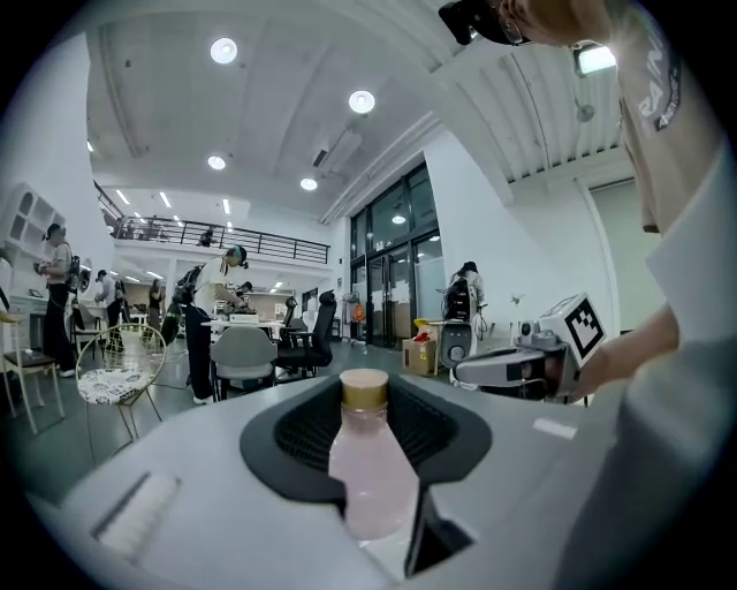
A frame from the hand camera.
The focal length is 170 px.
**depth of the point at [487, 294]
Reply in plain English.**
2.23 m or so.

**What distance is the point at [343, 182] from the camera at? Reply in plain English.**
5.30 m, roughly.

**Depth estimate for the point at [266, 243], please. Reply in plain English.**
It's roughly 5.10 m from the lens.

